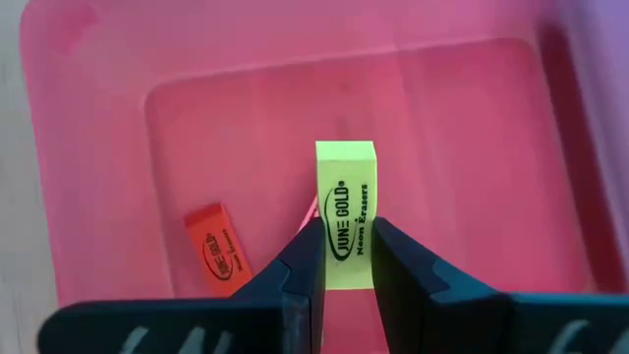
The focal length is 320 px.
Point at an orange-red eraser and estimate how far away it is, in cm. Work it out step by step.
Location: (218, 250)
Opposite edges: (200, 257), (238, 241)
Span in the image = √((238 − 200)² + (257 − 241)²) = 41 px
True span ≈ 2.0 cm
Distance = focal length × true span / span in the image = 320 × 2.0 / 41 = 15.6 cm
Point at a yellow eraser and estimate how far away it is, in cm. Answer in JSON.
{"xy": [346, 210], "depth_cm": 9.8}
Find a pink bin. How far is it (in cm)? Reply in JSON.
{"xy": [99, 59], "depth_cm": 16.4}
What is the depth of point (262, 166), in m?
0.171
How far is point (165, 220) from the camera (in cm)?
16.3
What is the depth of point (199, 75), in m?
0.170
